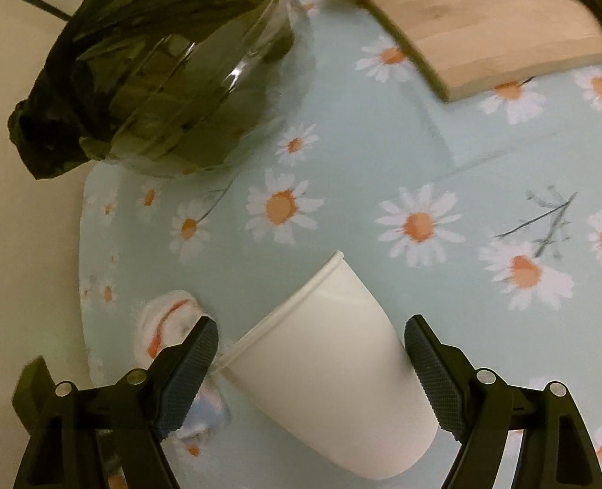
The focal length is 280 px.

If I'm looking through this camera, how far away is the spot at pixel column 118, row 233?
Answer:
33.7 centimetres
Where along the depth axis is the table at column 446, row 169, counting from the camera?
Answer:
16.2 centimetres
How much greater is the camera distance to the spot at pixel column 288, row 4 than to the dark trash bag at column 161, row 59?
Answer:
4.4 centimetres
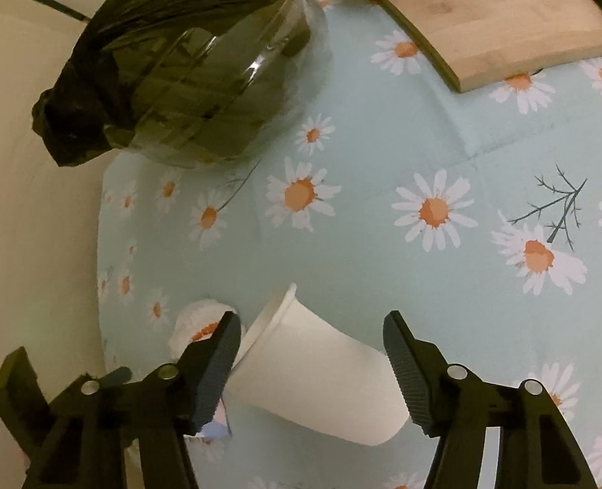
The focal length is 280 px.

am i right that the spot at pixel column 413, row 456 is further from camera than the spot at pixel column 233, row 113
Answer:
no
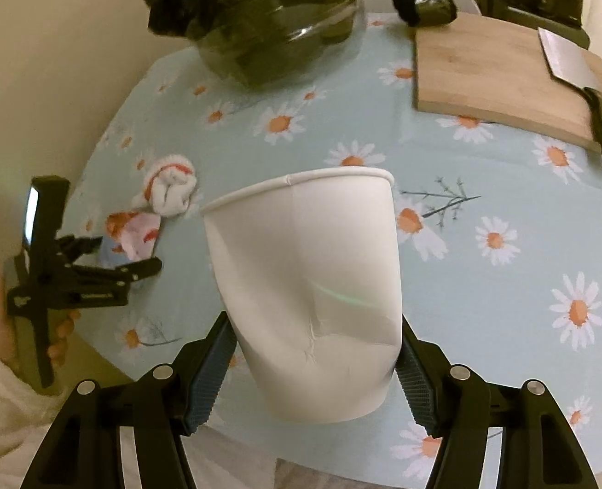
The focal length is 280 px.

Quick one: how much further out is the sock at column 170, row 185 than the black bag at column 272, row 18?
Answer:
5.9 centimetres
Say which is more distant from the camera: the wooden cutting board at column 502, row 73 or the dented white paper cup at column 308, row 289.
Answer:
the wooden cutting board
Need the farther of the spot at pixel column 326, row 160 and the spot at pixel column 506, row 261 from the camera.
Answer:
the spot at pixel column 326, row 160
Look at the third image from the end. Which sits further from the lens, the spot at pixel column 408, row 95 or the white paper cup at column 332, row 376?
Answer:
the spot at pixel column 408, row 95
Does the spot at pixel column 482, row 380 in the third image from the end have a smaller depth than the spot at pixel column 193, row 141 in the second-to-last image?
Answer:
yes
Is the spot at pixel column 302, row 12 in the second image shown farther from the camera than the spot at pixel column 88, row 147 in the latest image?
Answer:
no
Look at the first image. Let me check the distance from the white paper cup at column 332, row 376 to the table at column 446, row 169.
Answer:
14.3 centimetres
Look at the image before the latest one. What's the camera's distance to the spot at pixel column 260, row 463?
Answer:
19.9 centimetres
